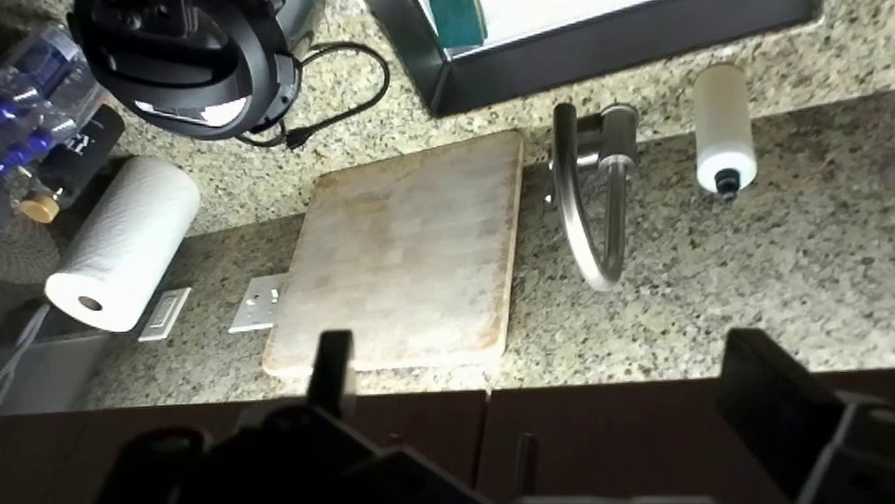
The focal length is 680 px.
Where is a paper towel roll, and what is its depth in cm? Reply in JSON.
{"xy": [102, 284], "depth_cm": 110.0}
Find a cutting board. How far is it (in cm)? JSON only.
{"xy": [401, 265], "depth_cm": 97.6}
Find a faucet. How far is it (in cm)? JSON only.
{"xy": [594, 141], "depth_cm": 94.4}
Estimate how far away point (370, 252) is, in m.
1.019
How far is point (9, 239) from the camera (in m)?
1.334
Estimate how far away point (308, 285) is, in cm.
104.6
